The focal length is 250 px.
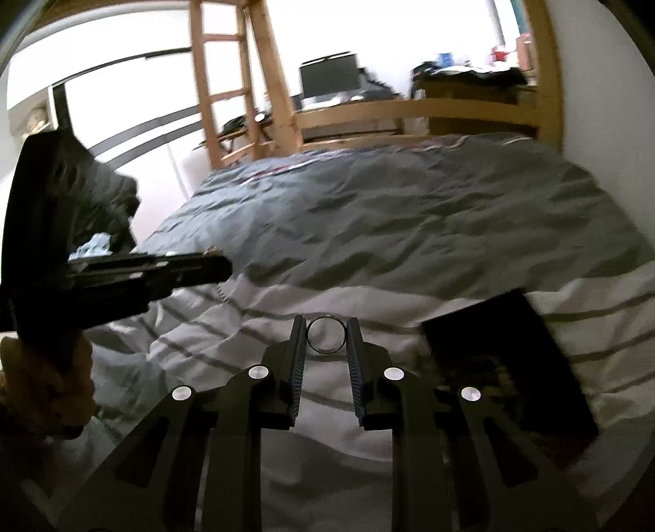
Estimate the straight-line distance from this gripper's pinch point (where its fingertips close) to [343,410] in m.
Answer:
0.14

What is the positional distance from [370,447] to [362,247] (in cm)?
25.5

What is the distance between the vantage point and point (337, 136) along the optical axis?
1989mm

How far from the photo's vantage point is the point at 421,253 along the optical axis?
1.102 ft

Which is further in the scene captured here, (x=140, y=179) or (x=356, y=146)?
(x=140, y=179)

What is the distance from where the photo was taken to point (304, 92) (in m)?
1.78

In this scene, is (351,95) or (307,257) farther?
(351,95)

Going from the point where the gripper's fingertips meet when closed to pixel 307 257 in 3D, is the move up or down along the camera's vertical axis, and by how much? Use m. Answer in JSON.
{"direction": "up", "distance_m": 0.047}

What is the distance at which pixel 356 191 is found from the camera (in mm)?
535

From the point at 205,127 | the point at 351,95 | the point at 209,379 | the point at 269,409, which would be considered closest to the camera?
the point at 269,409

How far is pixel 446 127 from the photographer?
0.80 meters

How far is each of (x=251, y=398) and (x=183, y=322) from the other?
340 millimetres

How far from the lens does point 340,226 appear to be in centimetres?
42.9

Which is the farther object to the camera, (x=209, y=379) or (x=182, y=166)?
(x=182, y=166)

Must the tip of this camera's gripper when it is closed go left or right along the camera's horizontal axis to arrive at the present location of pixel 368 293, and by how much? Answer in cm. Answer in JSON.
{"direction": "right", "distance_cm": 4.6}

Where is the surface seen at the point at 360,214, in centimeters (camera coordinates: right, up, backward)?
(5.6, 8.7, -42.6)

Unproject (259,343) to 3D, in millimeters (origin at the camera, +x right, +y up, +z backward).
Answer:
(-80, -92, -279)

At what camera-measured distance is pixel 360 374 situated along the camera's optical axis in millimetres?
81

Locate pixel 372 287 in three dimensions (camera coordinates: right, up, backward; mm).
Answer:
(54, -28, -304)

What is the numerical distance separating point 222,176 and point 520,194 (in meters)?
0.91

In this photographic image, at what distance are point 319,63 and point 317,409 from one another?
222.0 cm

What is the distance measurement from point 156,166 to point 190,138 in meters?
0.53

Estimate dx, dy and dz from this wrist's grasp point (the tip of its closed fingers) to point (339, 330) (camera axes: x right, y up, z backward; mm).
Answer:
(11, -36, -142)

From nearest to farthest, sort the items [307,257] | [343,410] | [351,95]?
[343,410] < [307,257] < [351,95]

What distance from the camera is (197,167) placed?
2.25m

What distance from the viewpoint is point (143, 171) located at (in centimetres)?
168.5

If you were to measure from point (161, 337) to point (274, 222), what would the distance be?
30.0 cm
